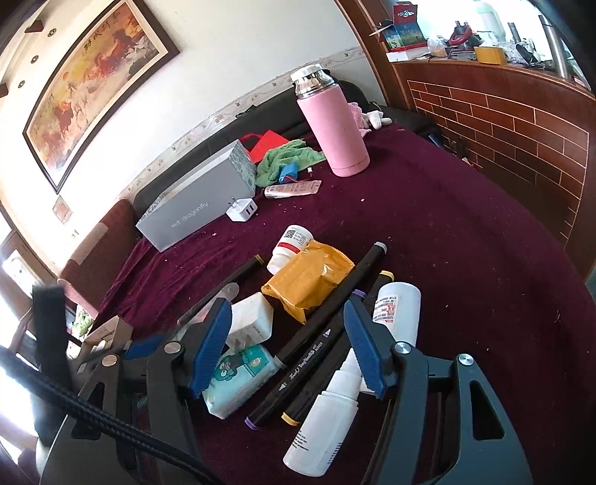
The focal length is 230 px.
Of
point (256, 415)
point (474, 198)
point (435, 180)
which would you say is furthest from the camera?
point (435, 180)

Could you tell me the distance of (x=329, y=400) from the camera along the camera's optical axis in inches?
4.54

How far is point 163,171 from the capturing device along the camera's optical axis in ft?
5.093

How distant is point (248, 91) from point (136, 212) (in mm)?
1216

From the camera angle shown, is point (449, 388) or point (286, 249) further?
point (286, 249)

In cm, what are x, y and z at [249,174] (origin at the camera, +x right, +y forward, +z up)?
(-7.6, 46.6, 14.7)

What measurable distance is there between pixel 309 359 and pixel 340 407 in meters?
0.049

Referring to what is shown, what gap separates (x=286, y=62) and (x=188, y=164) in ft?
3.172

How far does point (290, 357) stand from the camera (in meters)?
0.166

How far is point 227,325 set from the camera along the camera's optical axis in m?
0.105

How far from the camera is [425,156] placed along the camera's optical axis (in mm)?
264

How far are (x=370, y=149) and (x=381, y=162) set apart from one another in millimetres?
47

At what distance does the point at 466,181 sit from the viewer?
7.82 inches

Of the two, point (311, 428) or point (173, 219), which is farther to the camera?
point (173, 219)

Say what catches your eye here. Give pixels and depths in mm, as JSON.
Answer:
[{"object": "grey box", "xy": [194, 209], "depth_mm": 439}, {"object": "pink flask", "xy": [332, 127], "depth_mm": 283}, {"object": "white charger block", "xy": [250, 317], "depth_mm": 189}, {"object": "green cloth", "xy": [287, 157], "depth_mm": 471}, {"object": "white plug adapter", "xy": [242, 211], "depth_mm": 378}, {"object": "cartoon-print tissue pack", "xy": [238, 377], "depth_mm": 162}]

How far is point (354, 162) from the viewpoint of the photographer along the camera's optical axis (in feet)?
1.032

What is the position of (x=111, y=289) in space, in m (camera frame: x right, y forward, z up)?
(-0.513, 0.523, -0.133)

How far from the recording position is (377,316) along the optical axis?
0.456 ft
